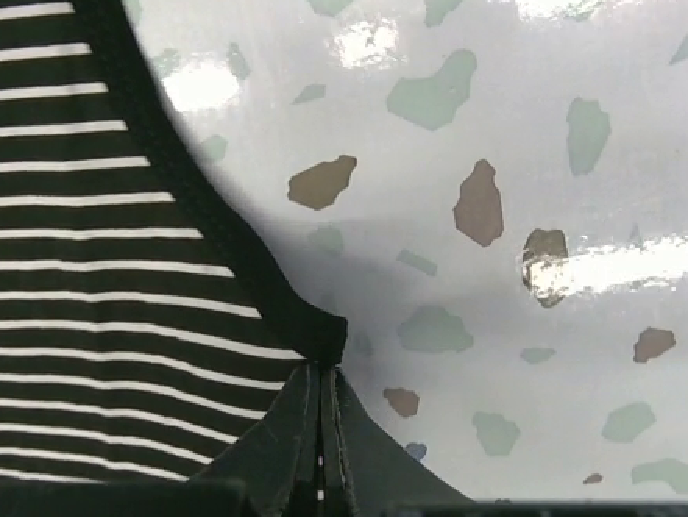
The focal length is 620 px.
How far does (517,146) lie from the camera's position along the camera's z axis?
0.490 ft

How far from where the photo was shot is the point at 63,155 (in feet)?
0.530

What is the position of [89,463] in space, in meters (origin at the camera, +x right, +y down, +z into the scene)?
(-0.082, 0.066, 0.189)

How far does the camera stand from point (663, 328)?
0.156 meters

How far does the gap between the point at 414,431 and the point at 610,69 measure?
0.348ft

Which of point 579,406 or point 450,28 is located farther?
point 579,406

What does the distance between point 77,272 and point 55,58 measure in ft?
0.184

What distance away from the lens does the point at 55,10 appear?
0.152 m

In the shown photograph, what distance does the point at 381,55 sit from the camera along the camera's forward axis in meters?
0.148

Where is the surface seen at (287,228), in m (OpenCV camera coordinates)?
(-0.015, -0.008, 0.164)

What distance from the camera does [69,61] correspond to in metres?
0.155

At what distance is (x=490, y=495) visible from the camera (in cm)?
3.3

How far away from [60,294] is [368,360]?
90mm

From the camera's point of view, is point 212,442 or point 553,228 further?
point 212,442

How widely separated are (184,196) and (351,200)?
0.142 feet

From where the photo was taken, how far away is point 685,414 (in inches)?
6.36

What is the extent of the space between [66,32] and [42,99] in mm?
18

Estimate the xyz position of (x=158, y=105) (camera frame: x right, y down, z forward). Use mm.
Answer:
(-47, -39, 158)

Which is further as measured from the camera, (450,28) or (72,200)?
(72,200)

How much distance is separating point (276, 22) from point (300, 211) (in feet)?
0.150

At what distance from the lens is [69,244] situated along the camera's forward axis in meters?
0.168
